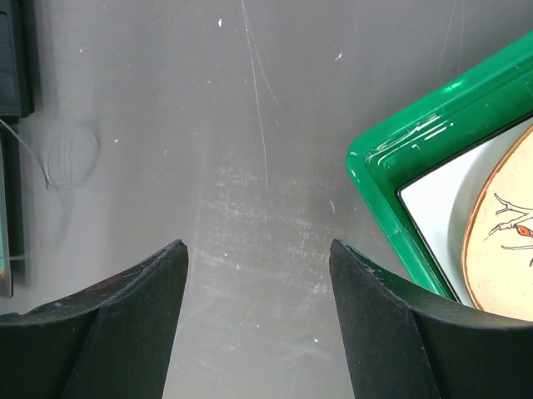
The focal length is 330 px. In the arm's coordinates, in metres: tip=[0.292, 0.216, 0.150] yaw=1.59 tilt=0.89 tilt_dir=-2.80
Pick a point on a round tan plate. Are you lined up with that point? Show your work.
Round tan plate: pixel (508, 241)
Where the gripper would land if lowered vertically: (319, 220)
Offset right in the picture ≈ 0.128 m
Offset up in the picture ≈ -0.006 m
Picture right, in the arm's axes = (cos(yaw), sin(yaw)) = (cos(1.59), sin(1.59)) = (-0.019, 1.000)
Picture up, in the arm's axes = (-sin(yaw), cos(yaw)) = (-1.000, -0.019)
Move = offset right · picture right + offset up · picture up = 0.128 · (-0.019, 1.000) + (-0.006) · (-1.000, -0.019) = (0.004, 0.128) m
New position = tip + move = (0.292, 0.216) + (0.004, 0.128) = (0.296, 0.344) m
Distance to move = √(0.004² + 0.128²) = 0.128 m
Lined up (within 0.02 m)? 0.128 ≥ 0.02, so no
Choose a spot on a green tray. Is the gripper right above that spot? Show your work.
Green tray: pixel (391, 209)
Where the gripper would land if lowered vertically: (319, 220)
Offset right in the picture ≈ 0.056 m
Offset up in the picture ≈ 0.014 m
Picture right, in the arm's axes = (cos(yaw), sin(yaw)) = (cos(1.59), sin(1.59)) = (-0.019, 1.000)
Picture up, in the arm's axes = (-sin(yaw), cos(yaw)) = (-1.000, -0.019)
Move = offset right · picture right + offset up · picture up = 0.056 · (-0.019, 1.000) + 0.014 · (-1.000, -0.019) = (-0.015, 0.056) m
New position = tip + move = (0.292, 0.216) + (-0.015, 0.056) = (0.277, 0.272) m
Distance to move = √((-0.015)² + 0.056²) = 0.058 m
Lined up (within 0.02 m)? 0.058 ≥ 0.02, so no
